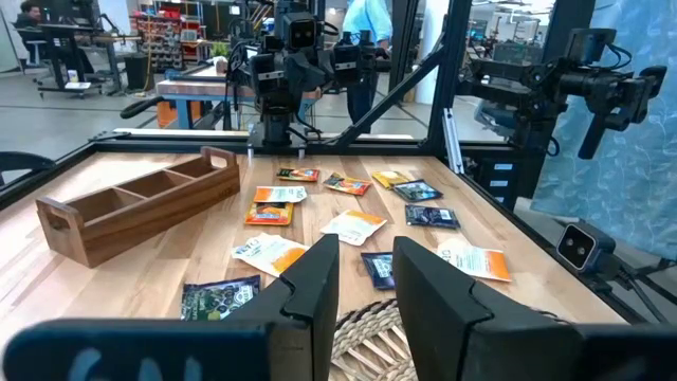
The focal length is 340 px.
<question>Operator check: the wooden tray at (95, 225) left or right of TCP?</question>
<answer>left</answer>
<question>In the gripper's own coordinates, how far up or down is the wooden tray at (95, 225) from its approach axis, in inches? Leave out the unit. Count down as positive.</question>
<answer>4.0</answer>
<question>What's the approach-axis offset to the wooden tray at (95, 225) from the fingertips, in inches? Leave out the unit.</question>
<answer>9.2</answer>
